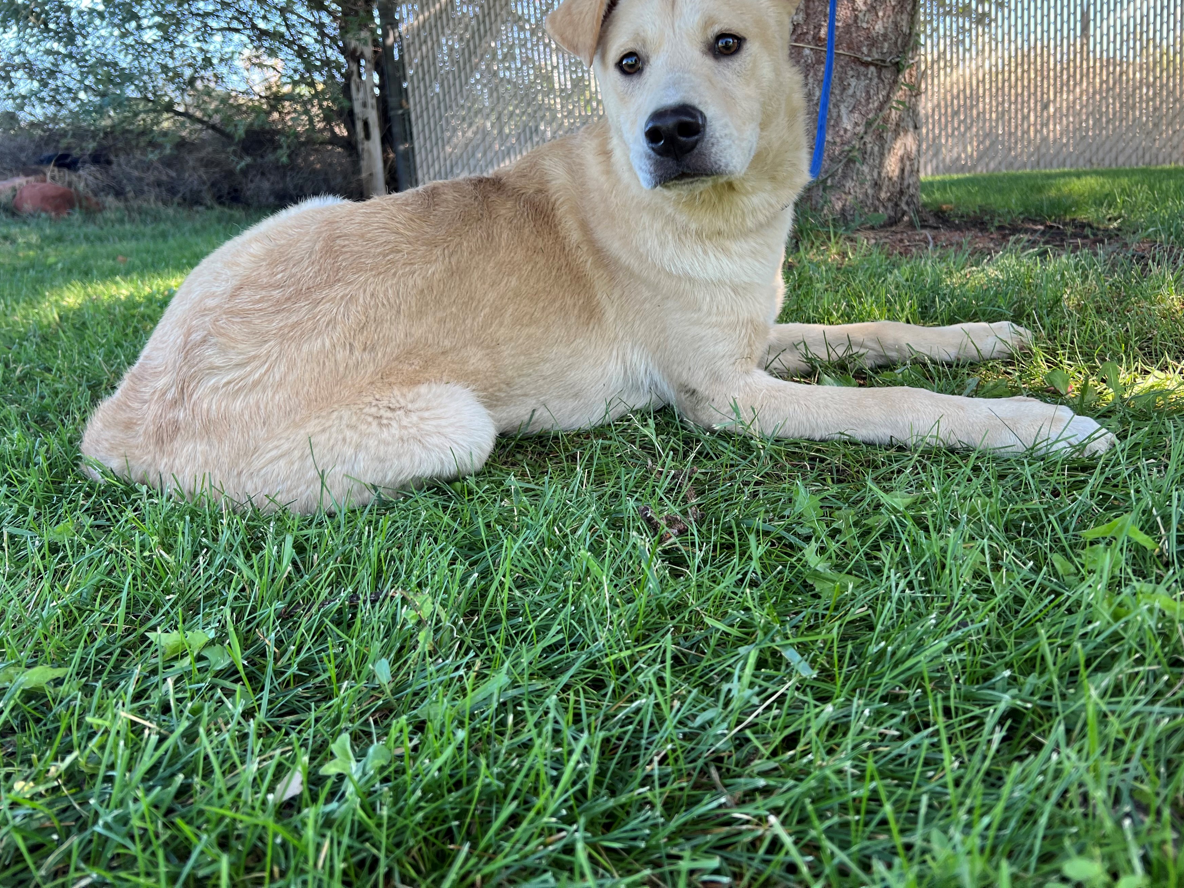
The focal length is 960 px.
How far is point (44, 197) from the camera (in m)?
2.446
